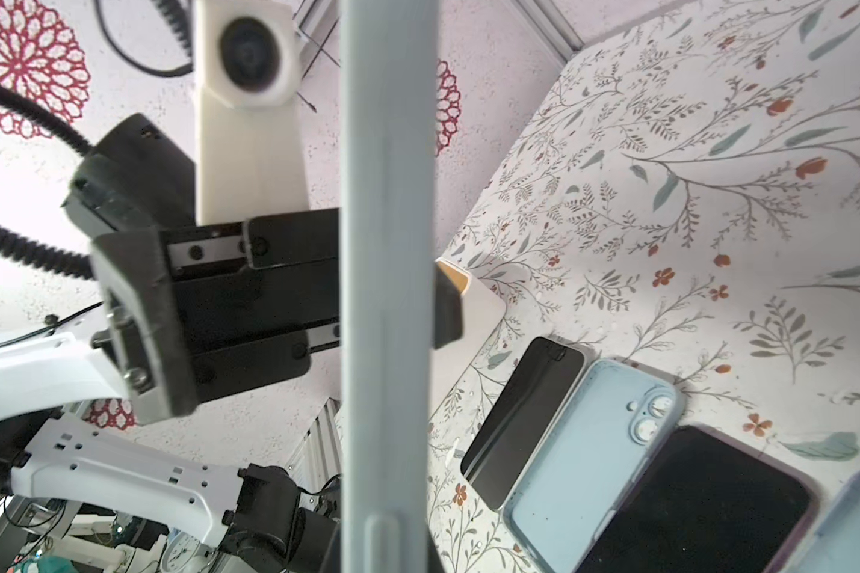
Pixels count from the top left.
How long is the pale blue-grey phone case at 623,407 from one end to the other? Give it in centimeters.
15.1
I'd like to know the width of the pale blue-grey phone case at 623,407. Give it in centimeters.
7.1
The bare phone at 691,547 or the pale blue-grey phone case at 623,407, farther from camera?
pale blue-grey phone case
